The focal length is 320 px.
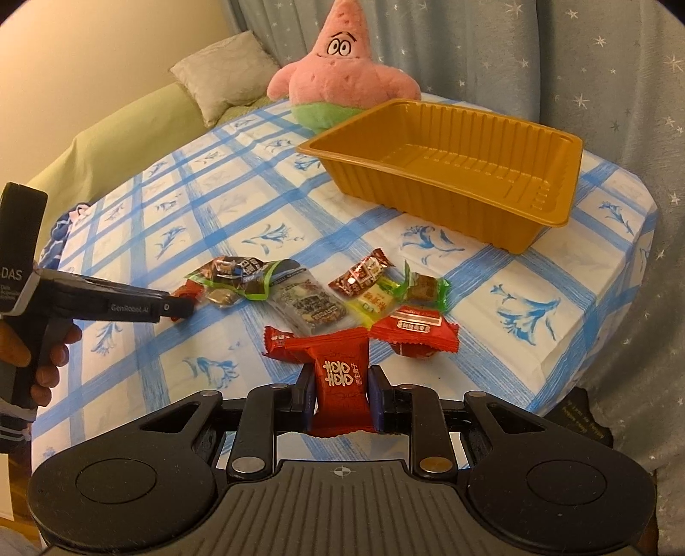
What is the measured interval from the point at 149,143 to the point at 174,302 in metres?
1.356

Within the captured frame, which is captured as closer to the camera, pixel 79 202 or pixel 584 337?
pixel 584 337

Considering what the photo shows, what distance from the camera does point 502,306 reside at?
22.5 centimetres

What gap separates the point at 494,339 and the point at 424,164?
0.871 feet

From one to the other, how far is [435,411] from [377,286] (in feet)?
0.587

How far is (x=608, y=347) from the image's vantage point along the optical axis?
0.624 metres

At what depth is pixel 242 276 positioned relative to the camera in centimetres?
26.6

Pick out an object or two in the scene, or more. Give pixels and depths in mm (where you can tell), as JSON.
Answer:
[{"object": "clear packet", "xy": [308, 306]}, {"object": "empty orange tray", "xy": [428, 201], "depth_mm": 272}, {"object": "pink star plush", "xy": [343, 73], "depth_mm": 385}, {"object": "cushion", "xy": [227, 73], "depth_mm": 1075}]

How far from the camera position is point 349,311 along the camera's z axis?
9.31 inches

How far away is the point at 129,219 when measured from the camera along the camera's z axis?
0.466 meters

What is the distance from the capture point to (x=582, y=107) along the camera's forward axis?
38.7 cm

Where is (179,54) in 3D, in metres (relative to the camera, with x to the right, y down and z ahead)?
(-0.800, -1.188, 1.082)

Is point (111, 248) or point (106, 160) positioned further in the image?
point (106, 160)

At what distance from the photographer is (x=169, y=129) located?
1165mm

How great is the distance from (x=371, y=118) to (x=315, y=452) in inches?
15.17

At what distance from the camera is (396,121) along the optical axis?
40.5 cm

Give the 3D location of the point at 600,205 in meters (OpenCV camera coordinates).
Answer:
(0.312, -0.110, 0.281)

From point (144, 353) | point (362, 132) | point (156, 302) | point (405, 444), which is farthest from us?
point (362, 132)
